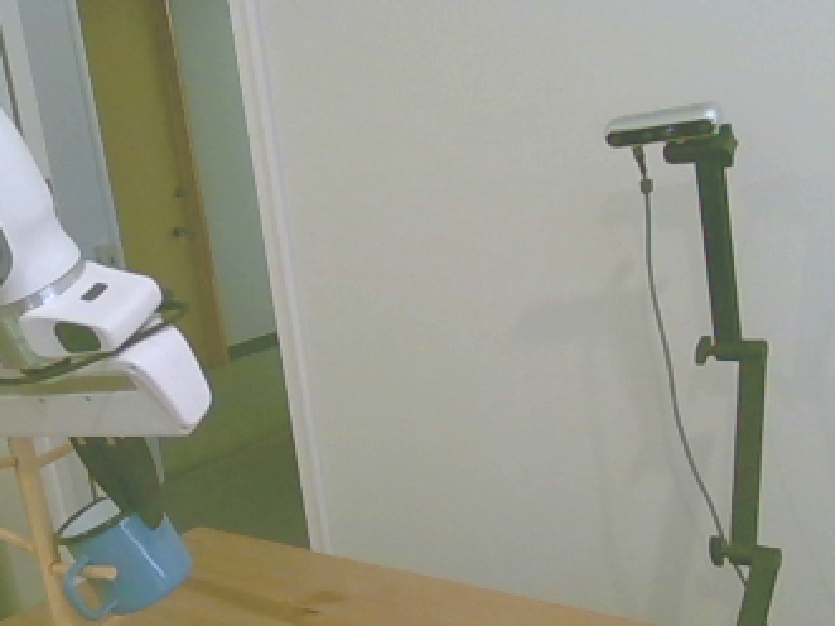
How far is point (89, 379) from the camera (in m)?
0.697
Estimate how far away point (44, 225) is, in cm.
64.5
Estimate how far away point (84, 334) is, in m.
0.645
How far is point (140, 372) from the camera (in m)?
0.659
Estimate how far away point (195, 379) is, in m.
0.687
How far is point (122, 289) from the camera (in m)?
0.666
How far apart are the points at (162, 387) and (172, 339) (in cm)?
3.5
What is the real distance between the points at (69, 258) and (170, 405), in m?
0.117
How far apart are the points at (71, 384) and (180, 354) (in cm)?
9.0
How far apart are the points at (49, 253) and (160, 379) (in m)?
0.108
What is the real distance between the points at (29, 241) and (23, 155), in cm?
5.4
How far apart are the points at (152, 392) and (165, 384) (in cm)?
1.8
